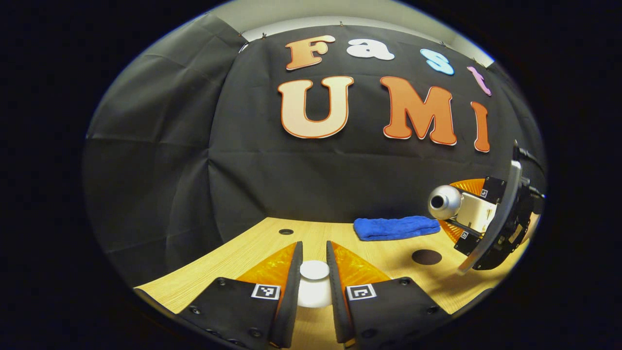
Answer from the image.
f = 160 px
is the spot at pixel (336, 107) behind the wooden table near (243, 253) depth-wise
Yes
